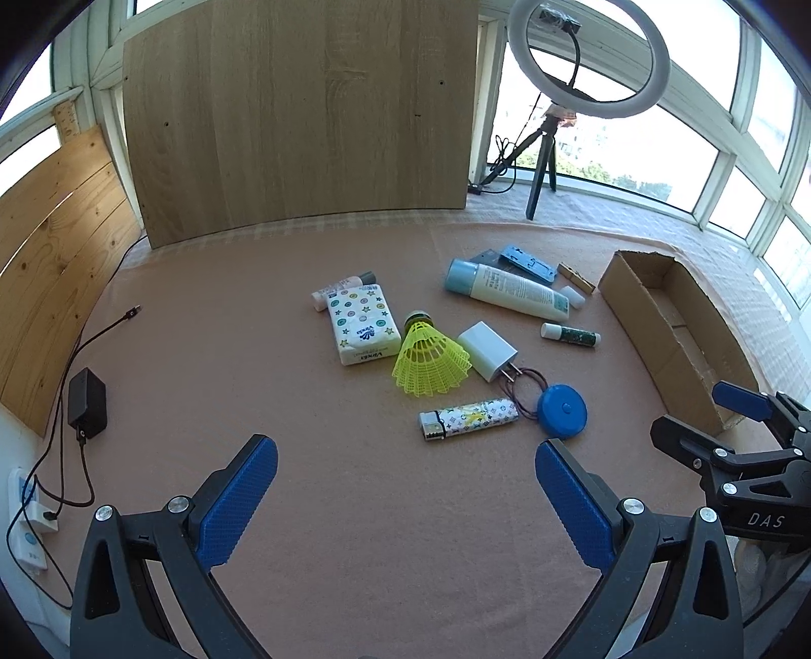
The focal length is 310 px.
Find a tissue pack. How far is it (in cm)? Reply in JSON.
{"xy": [361, 324], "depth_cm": 27.0}
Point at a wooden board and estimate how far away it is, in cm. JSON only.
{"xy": [299, 111], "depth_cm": 32.1}
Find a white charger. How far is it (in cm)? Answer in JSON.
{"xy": [487, 351], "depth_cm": 26.7}
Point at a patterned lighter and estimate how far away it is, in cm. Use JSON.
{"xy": [469, 418], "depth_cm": 24.0}
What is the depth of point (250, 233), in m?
0.408
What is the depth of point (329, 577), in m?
0.169
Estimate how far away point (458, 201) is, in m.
0.456
